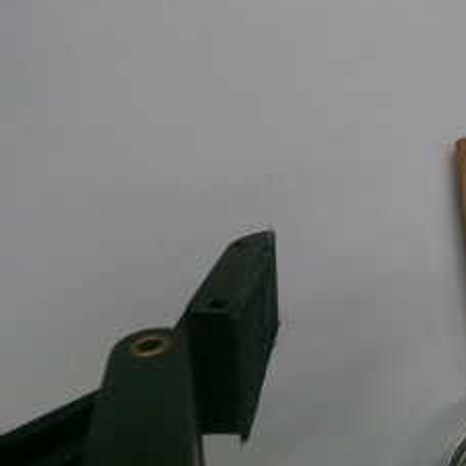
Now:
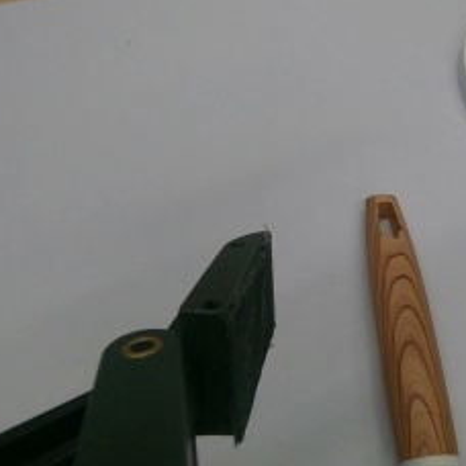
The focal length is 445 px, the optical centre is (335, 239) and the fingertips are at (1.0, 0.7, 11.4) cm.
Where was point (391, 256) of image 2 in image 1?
out of view
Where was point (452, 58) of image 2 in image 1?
out of view
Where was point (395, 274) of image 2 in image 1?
out of view
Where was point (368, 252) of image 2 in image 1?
[459, 185]
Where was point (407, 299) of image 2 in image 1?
out of view
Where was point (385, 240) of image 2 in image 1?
out of view
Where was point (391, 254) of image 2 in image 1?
out of view
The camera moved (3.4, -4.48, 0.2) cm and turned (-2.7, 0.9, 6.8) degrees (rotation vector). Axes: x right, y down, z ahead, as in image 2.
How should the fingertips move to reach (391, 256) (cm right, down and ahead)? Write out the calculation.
Same point in image 1: out of view, so can't triangulate
Depth: about 18.4 cm
Right of the camera = (x - centre x) * depth / focal length = (391 - 335) * 18.4 / 445 = 2.3 cm
Down from the camera = (y - centre y) * depth / focal length = (256 - 239) * 18.4 / 445 = 0.7 cm
Offset = (right, down, depth) - fingertips = (2.3, 0.7, 18.4) - (1.0, 0.7, 11.4) = (1.3, 0.0, 7.0) cm
Would the fingertips close on that exact spot? no
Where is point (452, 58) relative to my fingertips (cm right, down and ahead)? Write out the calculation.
Same point in image 1: out of view, so can't triangulate
Depth: about 29.6 cm
Right of the camera = (x - centre x) * depth / focal length = (452 - 335) * 29.6 / 445 = 7.8 cm
Down from the camera = (y - centre y) * depth / focal length = (58 - 239) * 29.6 / 445 = -12.0 cm
Offset = (right, down, depth) - fingertips = (7.8, -12.0, 29.6) - (1.0, 0.7, 11.4) = (6.8, -12.7, 18.2) cm
Would the fingertips close on that exact spot? no
